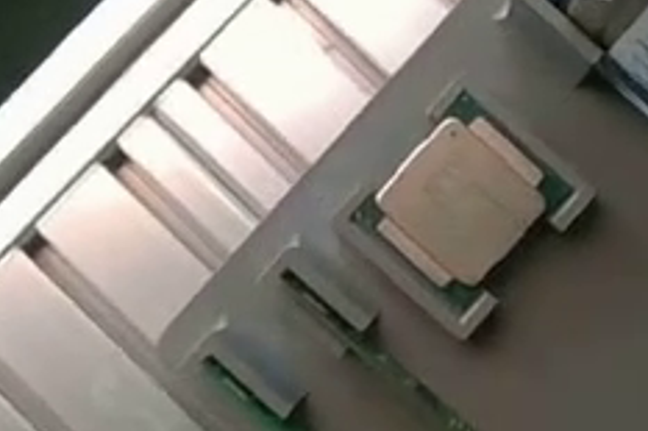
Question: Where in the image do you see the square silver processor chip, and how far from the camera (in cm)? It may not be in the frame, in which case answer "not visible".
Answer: 463,196, 35 cm

